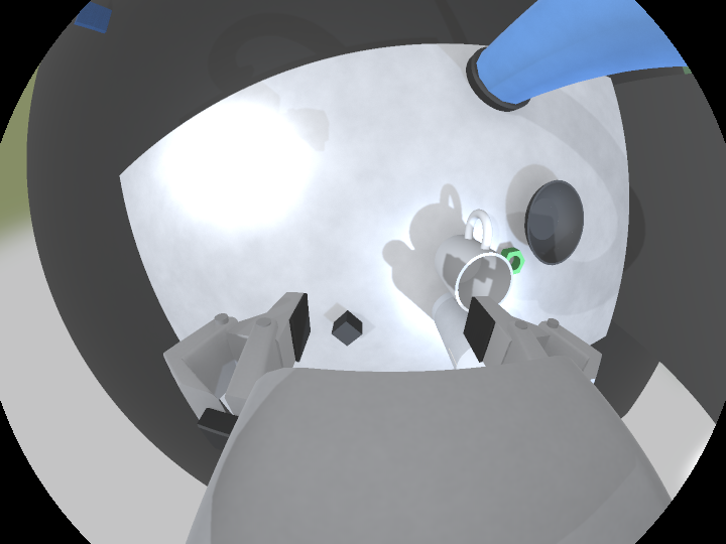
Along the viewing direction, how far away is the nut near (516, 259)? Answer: 27.8 cm
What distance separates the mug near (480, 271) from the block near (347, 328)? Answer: 18.5 cm
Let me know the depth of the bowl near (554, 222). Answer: 26.0 cm
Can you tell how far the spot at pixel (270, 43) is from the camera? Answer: 64.0 cm
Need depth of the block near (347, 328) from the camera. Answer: 29.3 cm
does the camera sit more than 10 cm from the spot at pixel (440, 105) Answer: yes
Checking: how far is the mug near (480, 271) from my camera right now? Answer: 28.2 cm
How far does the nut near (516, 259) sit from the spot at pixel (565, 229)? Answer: 9.7 cm
